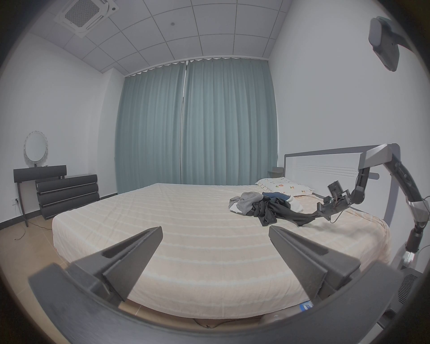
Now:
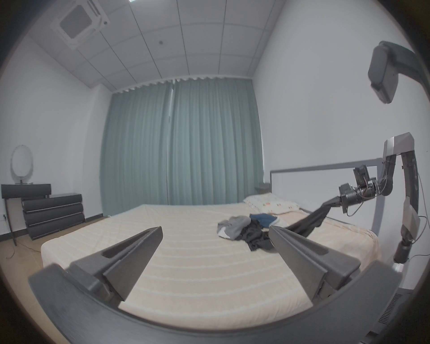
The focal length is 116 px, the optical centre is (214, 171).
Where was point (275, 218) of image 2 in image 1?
[288, 196]
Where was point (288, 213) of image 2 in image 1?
[300, 196]
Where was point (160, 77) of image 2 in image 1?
[173, 58]
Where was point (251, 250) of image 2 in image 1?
[263, 225]
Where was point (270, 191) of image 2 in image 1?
[283, 175]
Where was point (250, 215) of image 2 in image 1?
[263, 193]
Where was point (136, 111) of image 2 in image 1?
[149, 93]
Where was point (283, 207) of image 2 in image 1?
[296, 190]
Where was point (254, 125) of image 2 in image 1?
[270, 107]
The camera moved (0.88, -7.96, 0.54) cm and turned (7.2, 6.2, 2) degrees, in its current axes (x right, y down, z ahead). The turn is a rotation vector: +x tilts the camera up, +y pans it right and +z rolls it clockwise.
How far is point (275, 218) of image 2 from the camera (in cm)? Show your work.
Same point in image 1: (288, 196)
Lens distortion: too large to triangulate
Depth by eye ≈ 72.5 cm
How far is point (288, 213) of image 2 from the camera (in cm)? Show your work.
Same point in image 1: (300, 196)
Lens distortion: too large to triangulate
Depth by eye ≈ 100.6 cm
